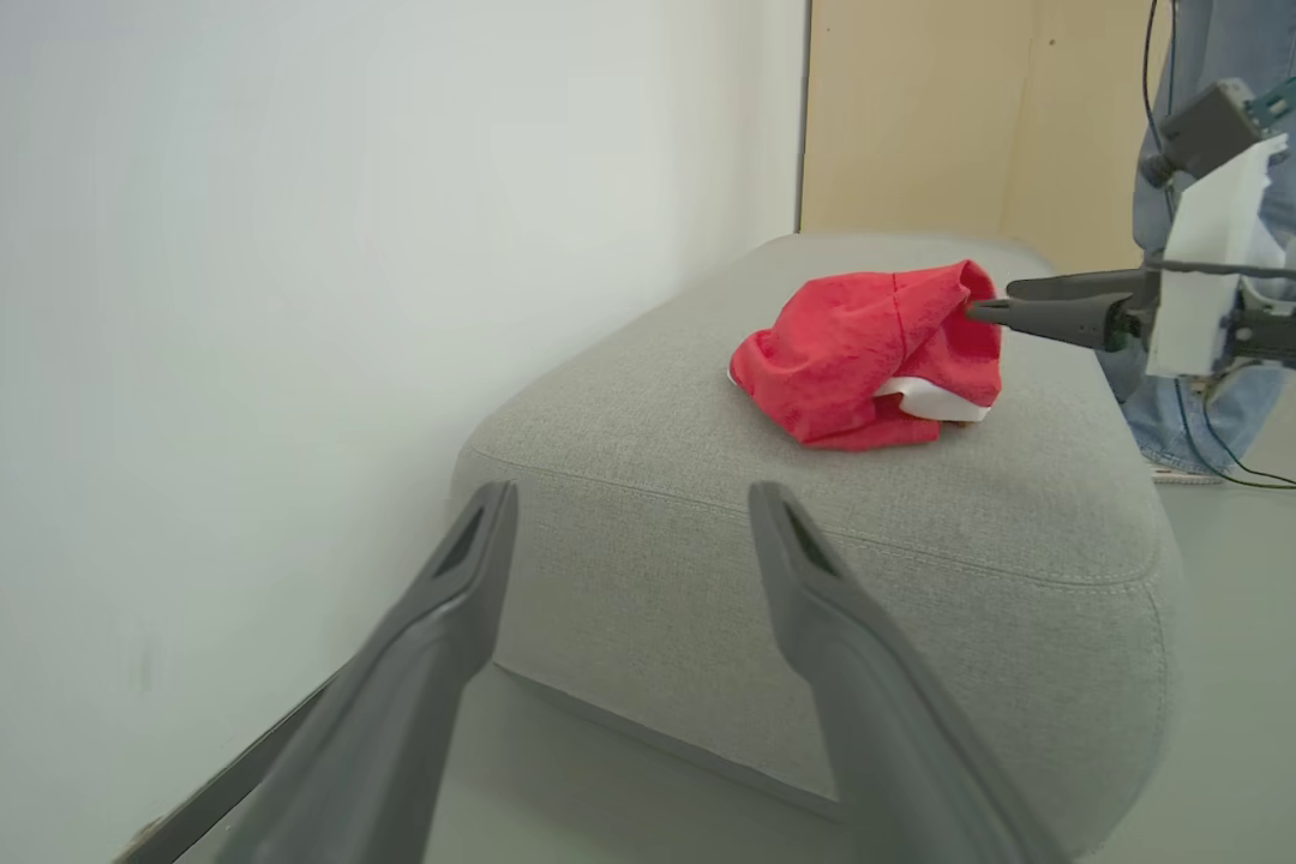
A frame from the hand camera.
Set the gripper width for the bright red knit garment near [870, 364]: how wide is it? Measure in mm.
The bright red knit garment near [870, 364]: about 123 millimeters.
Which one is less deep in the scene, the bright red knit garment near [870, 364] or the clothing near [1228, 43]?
the bright red knit garment
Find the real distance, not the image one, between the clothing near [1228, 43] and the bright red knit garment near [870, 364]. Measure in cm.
I'd say 73.1 centimeters.
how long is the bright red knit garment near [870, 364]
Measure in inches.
Probably 7.4 inches.
